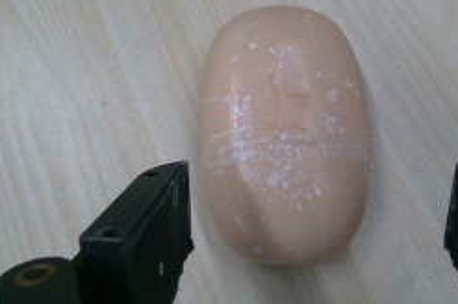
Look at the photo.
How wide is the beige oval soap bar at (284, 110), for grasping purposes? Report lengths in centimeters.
5.5
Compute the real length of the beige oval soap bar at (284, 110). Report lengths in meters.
0.089
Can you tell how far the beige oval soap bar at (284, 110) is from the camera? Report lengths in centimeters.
13.0
